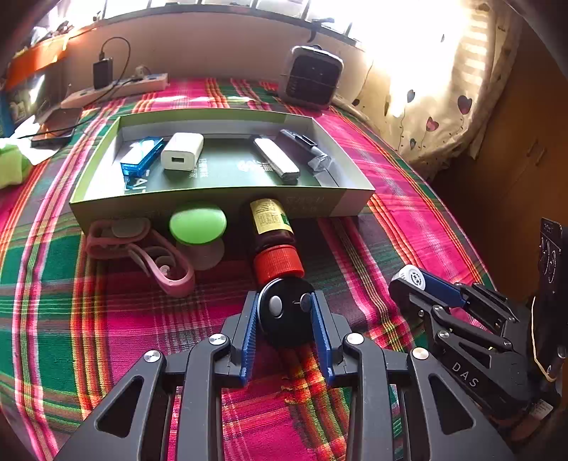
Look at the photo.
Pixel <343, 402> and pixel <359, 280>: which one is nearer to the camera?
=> pixel <343, 402>
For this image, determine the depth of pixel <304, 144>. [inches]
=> 8.8 inches
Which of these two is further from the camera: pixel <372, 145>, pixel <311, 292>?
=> pixel <372, 145>
